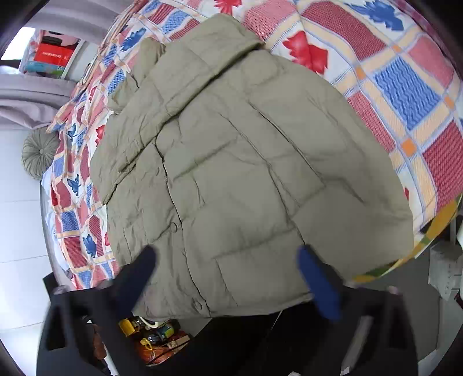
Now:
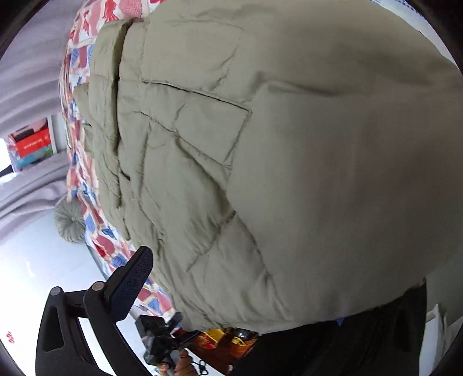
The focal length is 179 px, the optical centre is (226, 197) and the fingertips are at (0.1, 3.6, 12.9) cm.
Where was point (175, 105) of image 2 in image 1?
[283, 150]
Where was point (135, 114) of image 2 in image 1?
[221, 118]
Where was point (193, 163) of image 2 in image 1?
[275, 190]
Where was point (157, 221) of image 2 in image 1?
[184, 209]
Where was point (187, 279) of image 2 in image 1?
[208, 266]
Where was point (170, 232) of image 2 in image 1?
[211, 224]
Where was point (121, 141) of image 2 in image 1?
[175, 121]
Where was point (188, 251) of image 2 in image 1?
[227, 243]
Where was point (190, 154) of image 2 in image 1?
[276, 184]
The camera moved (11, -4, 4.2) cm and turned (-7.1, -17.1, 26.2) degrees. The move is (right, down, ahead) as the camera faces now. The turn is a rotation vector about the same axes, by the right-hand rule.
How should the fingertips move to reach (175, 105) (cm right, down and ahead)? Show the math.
Match in image 1: (283, 150)
Lens distortion: too large to triangulate
Depth by eye ≈ 11.2 cm
Right of the camera ≈ -3.7 cm
Down from the camera ≈ -6.7 cm
Offset = (right, down, depth) - fingertips = (-3.7, -6.7, 11.2) - (0.1, 3.6, 12.9) = (-3.8, -10.3, -1.7) cm
Would the fingertips close on that exact spot? no
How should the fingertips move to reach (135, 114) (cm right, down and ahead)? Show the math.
Match in image 1: (221, 118)
Lens distortion: too large to triangulate
Depth by eye ≈ 16.9 cm
Right of the camera ≈ -10.4 cm
Down from the camera ≈ -9.5 cm
Offset = (right, down, depth) - fingertips = (-10.4, -9.5, 16.9) - (0.1, 3.6, 12.9) = (-10.5, -13.1, 4.0) cm
Would the fingertips close on that exact spot? no
